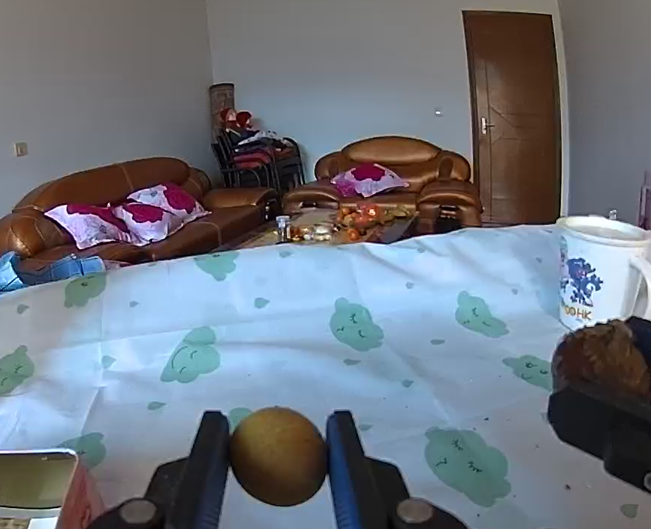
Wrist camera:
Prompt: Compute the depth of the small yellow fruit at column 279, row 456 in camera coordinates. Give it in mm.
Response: 101 millimeters.

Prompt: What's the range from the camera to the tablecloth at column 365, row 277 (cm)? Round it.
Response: 44 centimeters.

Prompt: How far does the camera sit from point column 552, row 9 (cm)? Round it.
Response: 350 centimeters.

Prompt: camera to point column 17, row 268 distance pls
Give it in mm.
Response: 1210 millimeters.

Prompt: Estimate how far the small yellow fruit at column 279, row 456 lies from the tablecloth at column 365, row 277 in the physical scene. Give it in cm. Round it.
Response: 34 centimeters.

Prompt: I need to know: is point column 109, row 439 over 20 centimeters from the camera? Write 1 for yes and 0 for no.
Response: 1

